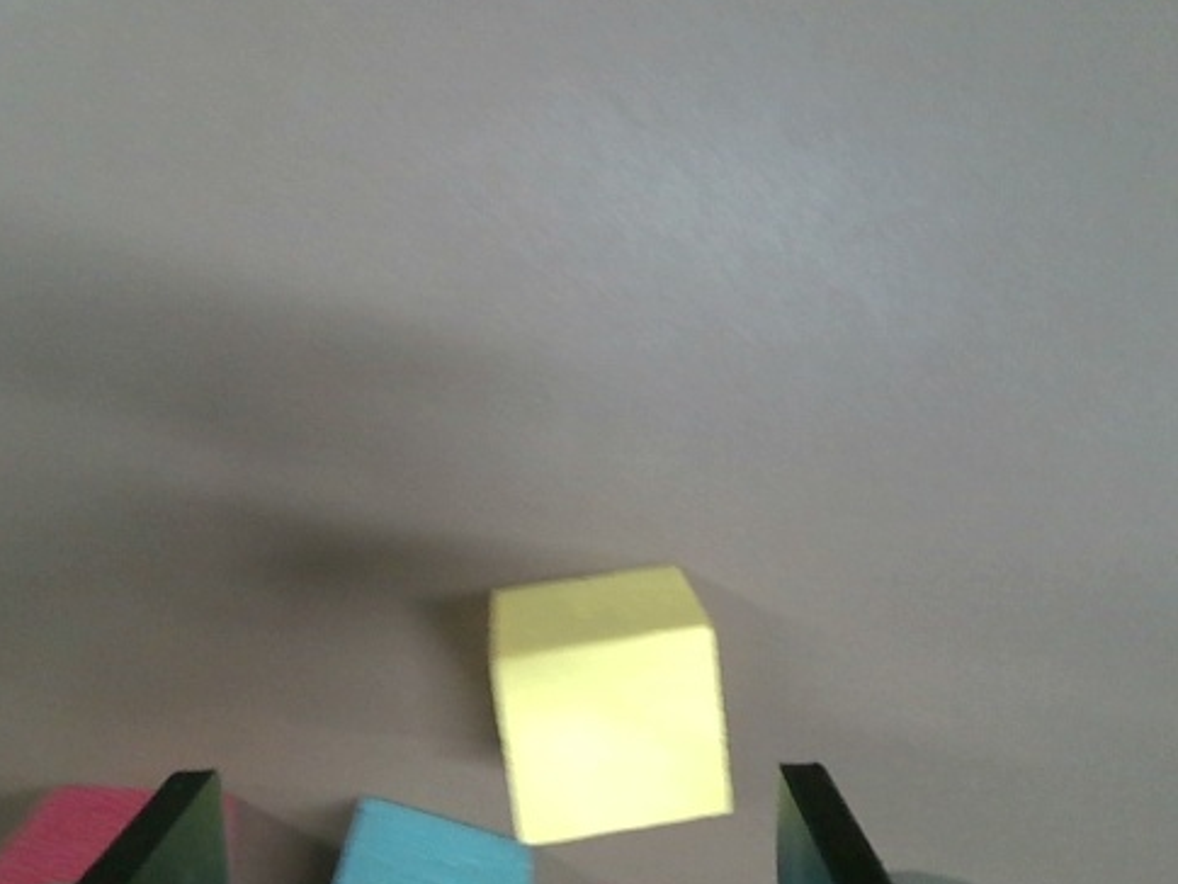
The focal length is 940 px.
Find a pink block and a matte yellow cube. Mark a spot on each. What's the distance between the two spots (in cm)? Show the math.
Pink block: at (81, 819), depth ≈ 29.9 cm
Matte yellow cube: at (603, 664), depth ≈ 26.3 cm
Gap across the image ≈ 17.6 cm
Depth gap = 29.9 - 26.3 = 3.6 cm
Total distance = √(gap across the image² + depth gap²) = √(17.6² + 3.6²) = 18.0 cm
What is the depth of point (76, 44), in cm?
27.5
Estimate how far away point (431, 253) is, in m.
0.292
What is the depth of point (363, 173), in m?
0.287
